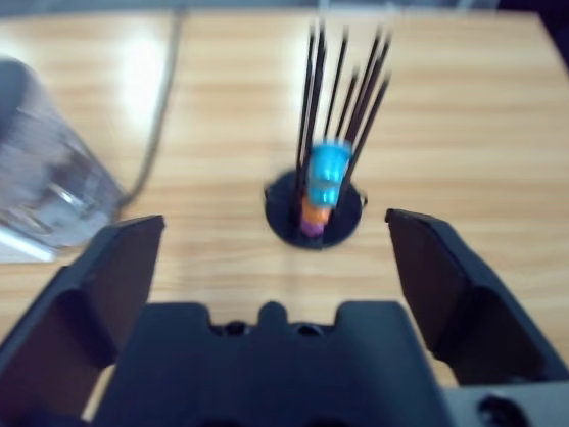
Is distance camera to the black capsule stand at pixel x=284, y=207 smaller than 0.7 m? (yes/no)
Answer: Yes
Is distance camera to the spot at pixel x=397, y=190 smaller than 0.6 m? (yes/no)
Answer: Yes
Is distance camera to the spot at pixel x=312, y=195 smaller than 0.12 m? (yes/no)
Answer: No
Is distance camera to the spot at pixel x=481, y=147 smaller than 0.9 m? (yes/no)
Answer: Yes
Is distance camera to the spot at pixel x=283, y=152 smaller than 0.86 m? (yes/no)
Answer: Yes
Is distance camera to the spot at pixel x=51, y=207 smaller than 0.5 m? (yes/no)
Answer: Yes
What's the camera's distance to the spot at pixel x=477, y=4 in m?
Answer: Close to 1.618 m.
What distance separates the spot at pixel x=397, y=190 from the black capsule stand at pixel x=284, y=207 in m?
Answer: approx 0.139 m
